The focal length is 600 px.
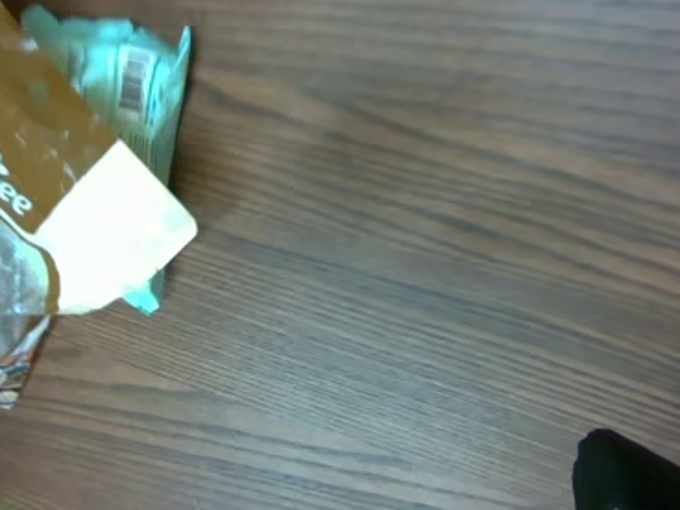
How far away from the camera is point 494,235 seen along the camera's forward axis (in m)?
0.254

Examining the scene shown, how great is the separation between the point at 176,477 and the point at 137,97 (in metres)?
0.213

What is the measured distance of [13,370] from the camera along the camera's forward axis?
1.019ft

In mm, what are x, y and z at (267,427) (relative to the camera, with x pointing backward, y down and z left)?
(-310, 89, 38)

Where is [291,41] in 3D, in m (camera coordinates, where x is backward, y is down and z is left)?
(-0.243, -0.088, 0.020)

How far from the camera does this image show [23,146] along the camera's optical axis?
0.212 meters

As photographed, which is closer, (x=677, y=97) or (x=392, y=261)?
(x=677, y=97)

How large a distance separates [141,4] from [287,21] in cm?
6.6

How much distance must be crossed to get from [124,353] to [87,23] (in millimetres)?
167

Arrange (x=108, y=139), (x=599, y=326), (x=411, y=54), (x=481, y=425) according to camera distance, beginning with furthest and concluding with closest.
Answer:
(x=481, y=425), (x=599, y=326), (x=411, y=54), (x=108, y=139)

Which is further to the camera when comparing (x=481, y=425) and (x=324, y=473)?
(x=324, y=473)

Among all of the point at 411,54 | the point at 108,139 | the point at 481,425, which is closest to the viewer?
the point at 108,139

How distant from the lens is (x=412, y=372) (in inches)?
11.12

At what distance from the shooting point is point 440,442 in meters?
0.291

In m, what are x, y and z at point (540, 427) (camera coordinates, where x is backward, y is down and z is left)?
(-0.279, 0.077, -0.089)

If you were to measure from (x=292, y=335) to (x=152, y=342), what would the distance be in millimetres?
78

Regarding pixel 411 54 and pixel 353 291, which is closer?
pixel 411 54

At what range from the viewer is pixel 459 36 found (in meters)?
0.231

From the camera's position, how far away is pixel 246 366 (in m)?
0.301

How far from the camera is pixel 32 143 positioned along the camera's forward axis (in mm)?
211

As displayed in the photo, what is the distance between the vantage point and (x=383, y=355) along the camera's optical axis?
283mm

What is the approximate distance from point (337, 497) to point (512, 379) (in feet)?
0.371

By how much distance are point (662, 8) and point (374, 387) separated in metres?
0.192
